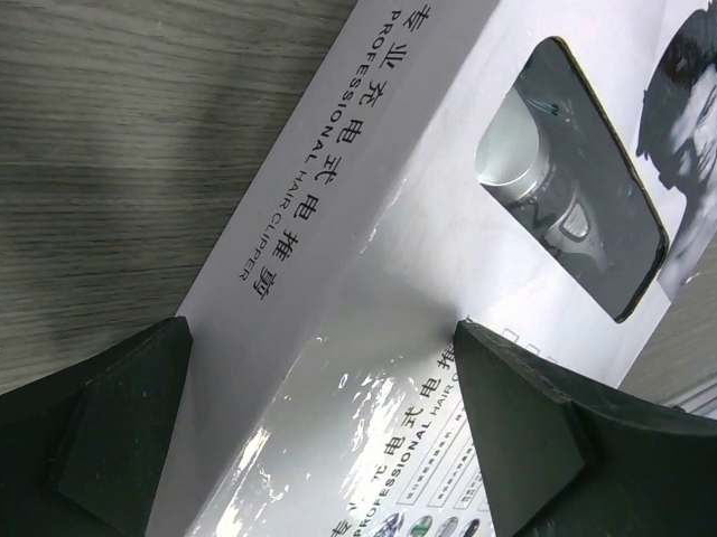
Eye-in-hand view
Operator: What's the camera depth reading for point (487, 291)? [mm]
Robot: 155 millimetres.
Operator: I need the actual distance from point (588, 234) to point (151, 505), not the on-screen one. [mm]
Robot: 167 millimetres.
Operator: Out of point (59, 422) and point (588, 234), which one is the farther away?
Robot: Point (588, 234).
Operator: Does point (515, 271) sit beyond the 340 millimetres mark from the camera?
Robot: No.
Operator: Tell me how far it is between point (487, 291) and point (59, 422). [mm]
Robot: 121 millimetres.
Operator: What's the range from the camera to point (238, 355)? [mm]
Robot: 131 millimetres.
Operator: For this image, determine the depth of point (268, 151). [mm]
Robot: 160 millimetres.
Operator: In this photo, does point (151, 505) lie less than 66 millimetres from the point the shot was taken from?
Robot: No.
